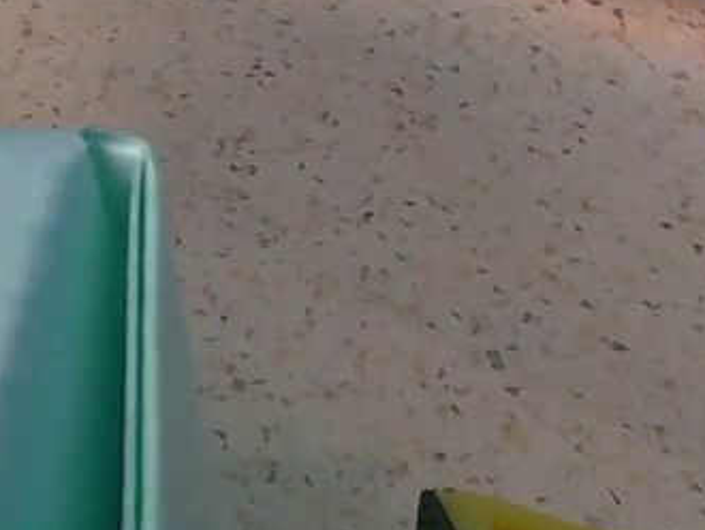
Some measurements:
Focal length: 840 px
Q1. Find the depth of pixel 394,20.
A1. From where the picture was taken, pixel 394,20 is about 217 millimetres away.

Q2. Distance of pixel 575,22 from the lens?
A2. Measured from the camera, pixel 575,22 is 218 millimetres away.

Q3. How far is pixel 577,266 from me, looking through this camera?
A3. The estimated depth of pixel 577,266 from the camera is 201 millimetres.

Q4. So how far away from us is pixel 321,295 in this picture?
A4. The camera's distance to pixel 321,295 comes out to 198 millimetres.

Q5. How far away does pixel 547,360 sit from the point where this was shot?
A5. From the viewpoint of this photo, pixel 547,360 is 195 millimetres away.

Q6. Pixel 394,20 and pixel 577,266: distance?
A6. A string stretched from pixel 394,20 to pixel 577,266 would measure 78 millimetres.

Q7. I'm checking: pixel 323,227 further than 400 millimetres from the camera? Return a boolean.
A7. false

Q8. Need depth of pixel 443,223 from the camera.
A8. Looking through the camera, pixel 443,223 is about 203 millimetres away.

